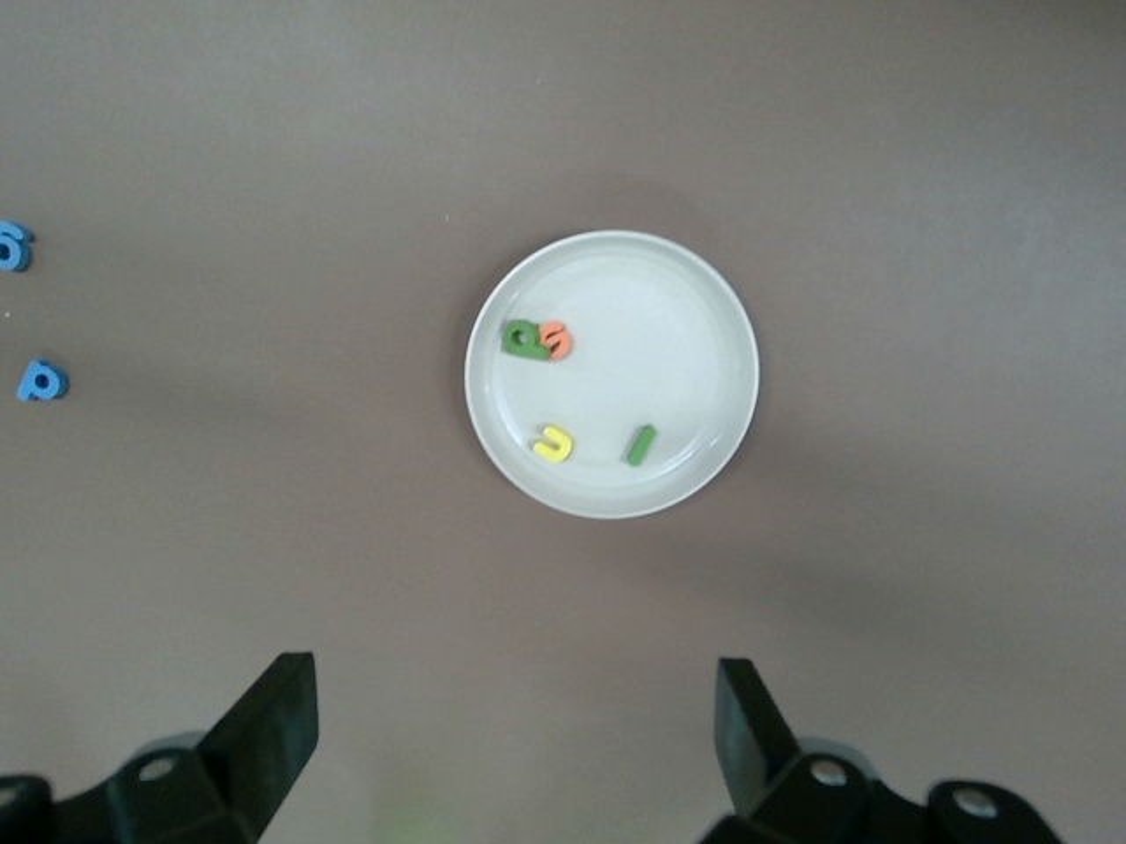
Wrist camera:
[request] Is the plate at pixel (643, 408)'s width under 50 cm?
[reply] yes
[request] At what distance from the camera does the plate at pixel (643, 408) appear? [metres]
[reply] about 0.48 m
